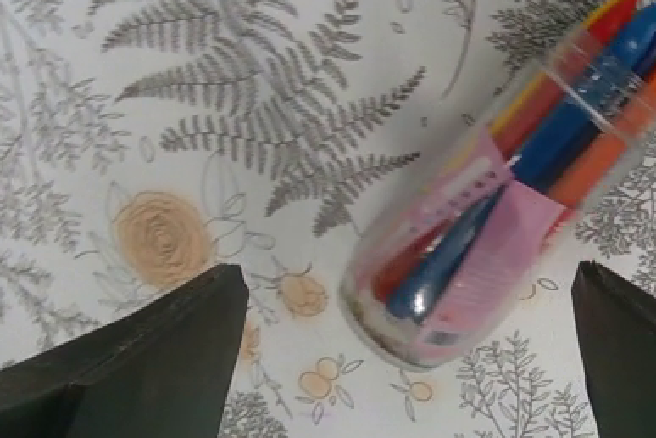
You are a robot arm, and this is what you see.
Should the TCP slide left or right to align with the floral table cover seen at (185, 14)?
For the floral table cover seen at (185, 14), it's left.
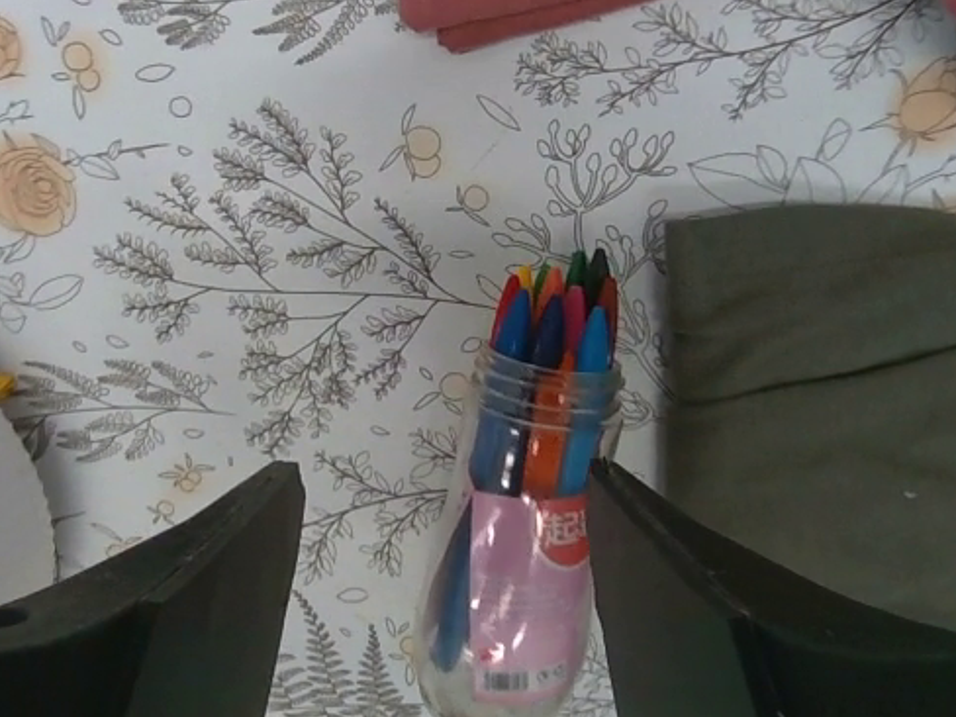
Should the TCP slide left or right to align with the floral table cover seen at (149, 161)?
For the floral table cover seen at (149, 161), it's left.
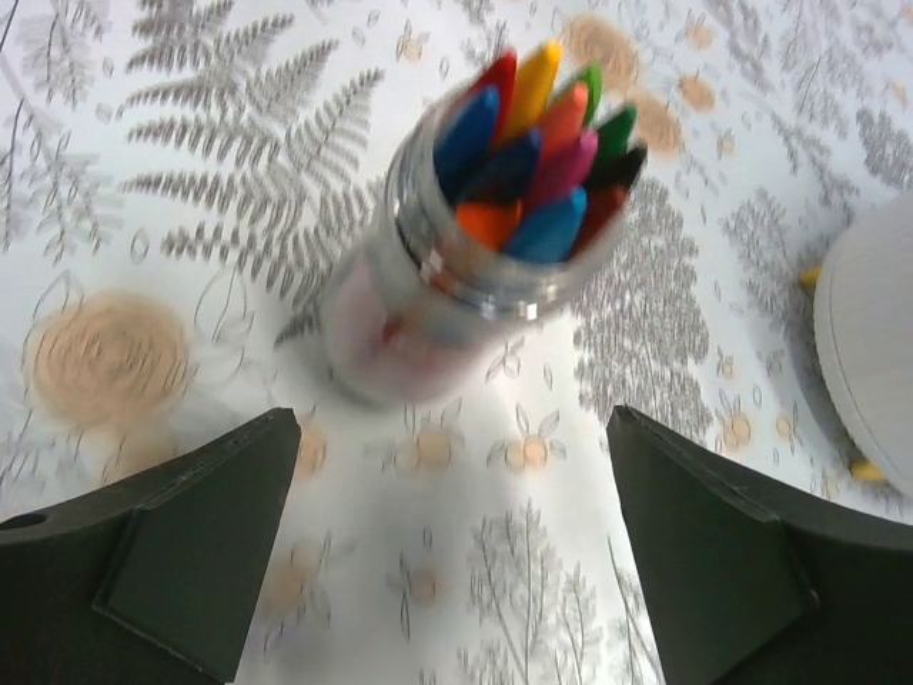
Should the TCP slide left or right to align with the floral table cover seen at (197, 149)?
For the floral table cover seen at (197, 149), it's left.
